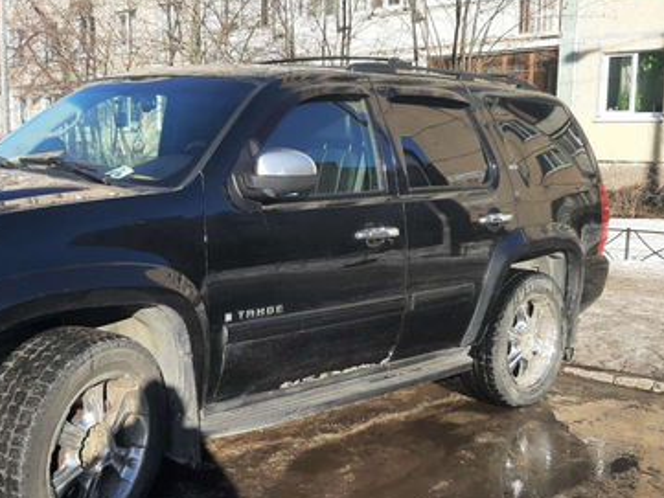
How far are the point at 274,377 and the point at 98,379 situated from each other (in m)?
0.91

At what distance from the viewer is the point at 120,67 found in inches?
786

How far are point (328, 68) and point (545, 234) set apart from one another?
1699mm

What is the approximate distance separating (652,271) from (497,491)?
7841 mm

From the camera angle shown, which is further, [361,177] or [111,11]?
[111,11]

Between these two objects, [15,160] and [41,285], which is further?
[15,160]

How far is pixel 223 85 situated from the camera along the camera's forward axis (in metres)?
4.09

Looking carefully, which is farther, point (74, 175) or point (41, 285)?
point (74, 175)

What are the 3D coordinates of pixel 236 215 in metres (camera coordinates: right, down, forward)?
(-0.39, -0.14, 3.66)

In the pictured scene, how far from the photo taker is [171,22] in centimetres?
1927

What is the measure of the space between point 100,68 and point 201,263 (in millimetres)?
16818

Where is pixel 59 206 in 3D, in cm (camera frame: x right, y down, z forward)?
(-99, -15, 321)

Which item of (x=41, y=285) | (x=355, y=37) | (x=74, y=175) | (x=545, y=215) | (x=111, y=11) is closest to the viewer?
(x=41, y=285)

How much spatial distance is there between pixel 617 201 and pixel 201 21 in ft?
32.1

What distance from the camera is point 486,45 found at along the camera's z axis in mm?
22201

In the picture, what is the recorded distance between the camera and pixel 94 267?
318cm

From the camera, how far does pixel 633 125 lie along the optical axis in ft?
74.7

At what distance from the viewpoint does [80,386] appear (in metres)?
3.13

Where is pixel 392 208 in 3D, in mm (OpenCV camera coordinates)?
(287, -193, 4323)

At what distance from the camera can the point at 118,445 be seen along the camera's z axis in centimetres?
340

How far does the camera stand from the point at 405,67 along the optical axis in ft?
16.4

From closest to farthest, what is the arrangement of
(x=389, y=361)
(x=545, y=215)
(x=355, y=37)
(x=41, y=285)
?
(x=41, y=285) < (x=389, y=361) < (x=545, y=215) < (x=355, y=37)

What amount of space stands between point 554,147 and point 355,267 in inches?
84.1
